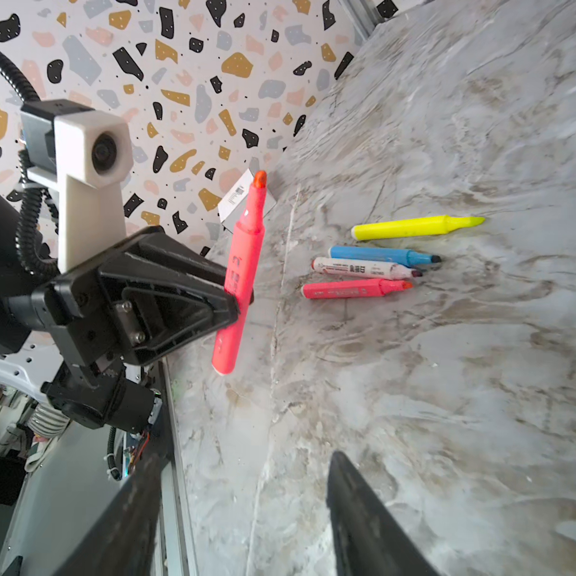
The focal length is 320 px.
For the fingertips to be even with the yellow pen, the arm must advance 8.1 inches.
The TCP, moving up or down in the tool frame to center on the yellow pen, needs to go 0.3 inches up.
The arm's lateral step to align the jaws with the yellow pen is 6.4 inches to the right.
